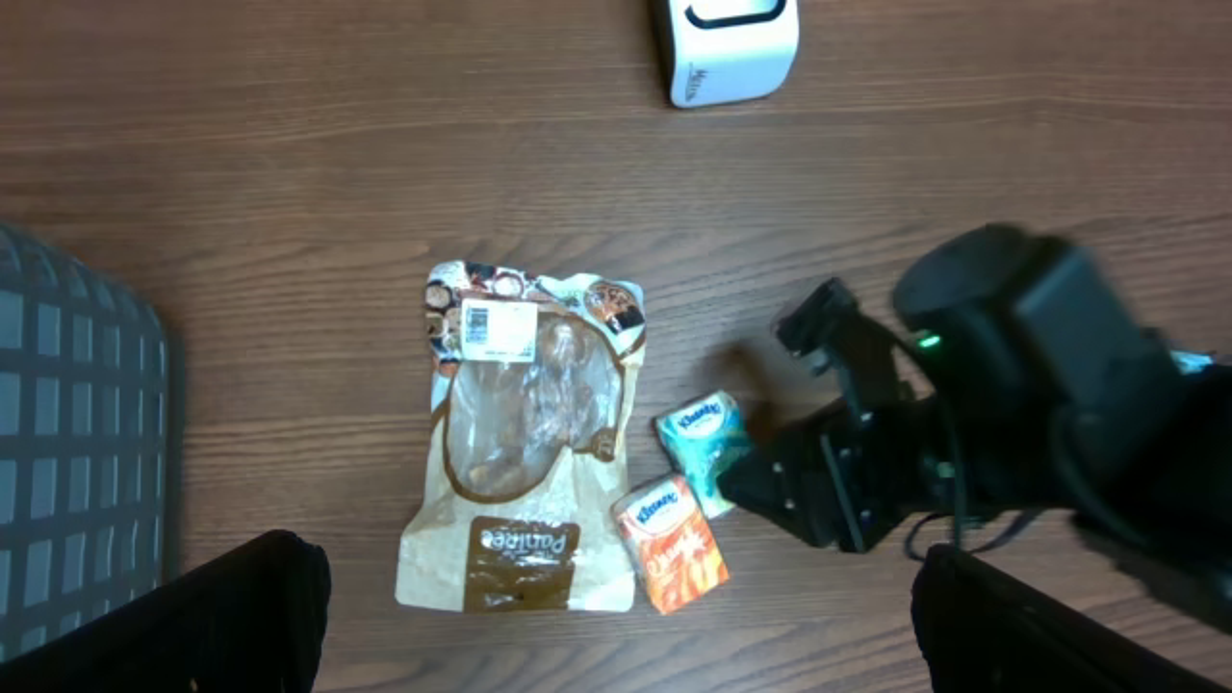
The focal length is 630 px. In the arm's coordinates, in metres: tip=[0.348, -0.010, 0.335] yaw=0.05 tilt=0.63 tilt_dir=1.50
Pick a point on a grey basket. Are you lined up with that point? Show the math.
Grey basket: at (87, 349)
Going straight down, the gripper lands at: (571, 479)
Offset right in the image ≈ -0.245 m
Offset up in the image ≈ 0.064 m
Image right, in the arm's axes = (cos(yaw), sin(yaw)) = (cos(0.05), sin(0.05)) = (0.999, 0.050)
Image up, in the arm's axes = (-sin(yaw), cos(yaw)) = (-0.050, 0.999)
Move = offset right × image right + offset up × image up = -0.245 × (0.999, 0.050) + 0.064 × (-0.050, 0.999) = (-0.248, 0.052) m
Target = tip + move = (0.348, -0.010) + (-0.248, 0.052) = (0.100, 0.042) m
Length of the move = √((-0.248)² + 0.052²) = 0.253 m
Lined up (within 0.02 m)? 0.253 ≥ 0.02, so no
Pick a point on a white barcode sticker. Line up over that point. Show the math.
White barcode sticker: at (497, 320)
Going straight down, the gripper lands at: (571, 479)
Offset right in the image ≈ -0.051 m
Offset up in the image ≈ 0.102 m
Image right, in the arm's axes = (cos(yaw), sin(yaw)) = (cos(0.05), sin(0.05)) = (0.999, 0.050)
Image up, in the arm's axes = (-sin(yaw), cos(yaw)) = (-0.050, 0.999)
Move = offset right × image right + offset up × image up = -0.051 × (0.999, 0.050) + 0.102 × (-0.050, 0.999) = (-0.056, 0.099) m
Target = tip + move = (0.348, -0.010) + (-0.056, 0.099) = (0.292, 0.089) m
Length of the move = √((-0.056)² + 0.099²) = 0.114 m
Lined up before the move (within 0.02 m)? 0.114 ≥ 0.02, so no
